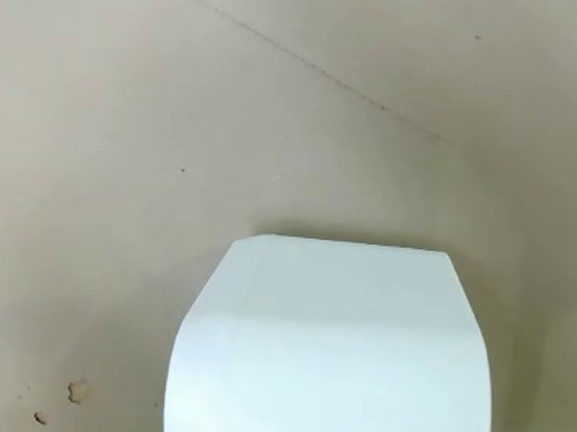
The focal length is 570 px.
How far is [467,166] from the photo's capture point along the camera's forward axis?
0.384ft

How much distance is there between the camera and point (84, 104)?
5.21 inches

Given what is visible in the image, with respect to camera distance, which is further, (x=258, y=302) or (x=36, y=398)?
(x=36, y=398)

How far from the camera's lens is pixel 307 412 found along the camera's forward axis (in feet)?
0.241

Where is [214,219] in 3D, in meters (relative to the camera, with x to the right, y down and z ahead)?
(-0.017, 0.001, 0.133)

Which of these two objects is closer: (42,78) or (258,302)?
(258,302)

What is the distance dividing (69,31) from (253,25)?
47mm

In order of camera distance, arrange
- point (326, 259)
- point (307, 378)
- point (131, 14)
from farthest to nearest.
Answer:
1. point (131, 14)
2. point (326, 259)
3. point (307, 378)

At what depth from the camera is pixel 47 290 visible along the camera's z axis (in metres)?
0.151

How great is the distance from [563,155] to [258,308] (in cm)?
7.4

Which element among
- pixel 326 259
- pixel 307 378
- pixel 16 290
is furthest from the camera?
pixel 16 290

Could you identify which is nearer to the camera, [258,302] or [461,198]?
[258,302]

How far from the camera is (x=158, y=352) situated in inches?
5.84

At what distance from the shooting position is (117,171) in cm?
13.6

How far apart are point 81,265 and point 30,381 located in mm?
51

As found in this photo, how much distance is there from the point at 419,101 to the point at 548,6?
0.114ft

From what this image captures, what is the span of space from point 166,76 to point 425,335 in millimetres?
83

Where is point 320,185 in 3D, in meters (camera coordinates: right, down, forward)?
(0.007, -0.007, 0.125)

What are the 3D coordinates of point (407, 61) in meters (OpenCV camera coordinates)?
(0.024, -0.033, 0.114)

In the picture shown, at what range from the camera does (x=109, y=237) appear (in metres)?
0.141

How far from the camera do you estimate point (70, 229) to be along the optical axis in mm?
143

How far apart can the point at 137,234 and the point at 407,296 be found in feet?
0.250

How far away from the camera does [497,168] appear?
11.6cm
